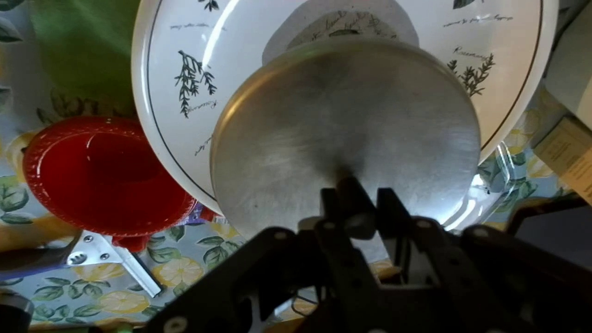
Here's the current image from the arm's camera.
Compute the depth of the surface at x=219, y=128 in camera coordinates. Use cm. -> about 15.5 centimeters
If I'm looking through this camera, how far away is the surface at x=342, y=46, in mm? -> about 140 millimeters
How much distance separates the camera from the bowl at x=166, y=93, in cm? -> about 26.6 centimeters
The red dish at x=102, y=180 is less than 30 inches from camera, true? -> yes
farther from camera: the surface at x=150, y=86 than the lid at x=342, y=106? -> yes
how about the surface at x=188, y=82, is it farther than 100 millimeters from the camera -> yes
